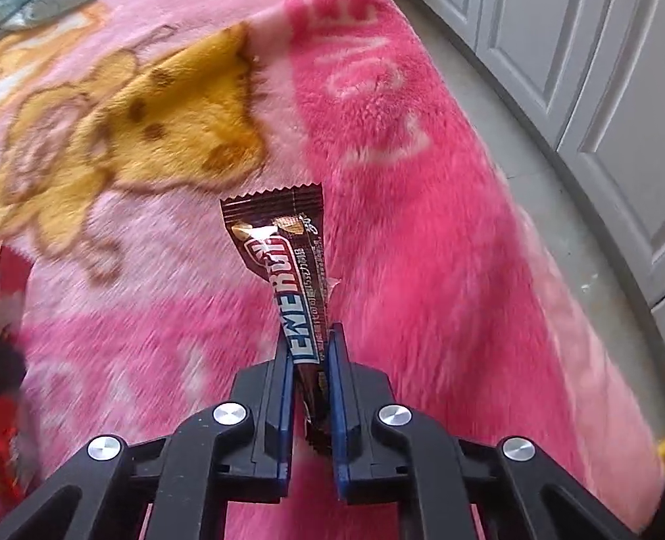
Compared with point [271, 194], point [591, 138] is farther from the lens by 20.2 inches.
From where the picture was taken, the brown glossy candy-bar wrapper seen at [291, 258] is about 4.4 inches away.
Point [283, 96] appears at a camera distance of 7.8 inches.
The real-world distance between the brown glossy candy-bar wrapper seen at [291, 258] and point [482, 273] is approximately 2.6 inches.
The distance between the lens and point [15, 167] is 7.6 inches.
